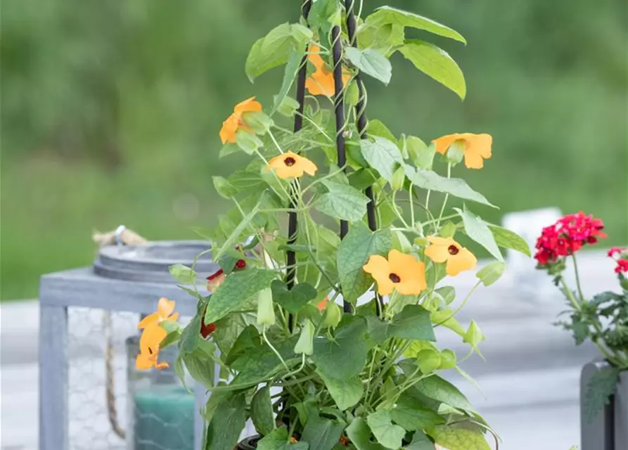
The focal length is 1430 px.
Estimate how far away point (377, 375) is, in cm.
127.6
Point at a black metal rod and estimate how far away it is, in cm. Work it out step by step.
Pixel: (340, 118)
Edge pixels: (335, 25), (348, 312)
Span in the image = sqrt((348 - 335)^2 + (312 - 25)^2) = 287 px
Actual span ≈ 25.5 cm
Depth = focal length * actual span / span in the image = 1430 * 25.5 / 287 = 127.1 cm
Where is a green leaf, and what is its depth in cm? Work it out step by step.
Pixel: (412, 22)
Edge pixels: (374, 12), (465, 41)
Span in the image = sqrt((465 - 374)^2 + (41 - 12)^2) = 96 px
Actual span ≈ 8.6 cm
Depth = focal length * actual span / span in the image = 1430 * 8.6 / 96 = 128.1 cm
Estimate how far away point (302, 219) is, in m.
1.292
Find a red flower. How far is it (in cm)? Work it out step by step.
Pixel: (567, 237)
Edge pixels: (534, 254), (600, 220)
Span in the image = sqrt((600 - 534)^2 + (254 - 220)^2) = 74 px
Actual span ≈ 9.0 cm
Depth = focal length * actual span / span in the image = 1430 * 9.0 / 74 = 173.9 cm
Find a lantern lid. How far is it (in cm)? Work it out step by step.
Pixel: (152, 260)
Edge pixels: (93, 264), (210, 256)
Span in the image = sqrt((210 - 93)^2 + (264 - 256)^2) = 117 px
Actual span ≈ 14.2 cm
Depth = focal length * actual span / span in the image = 1430 * 14.2 / 117 = 173.6 cm
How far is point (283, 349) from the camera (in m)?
1.261
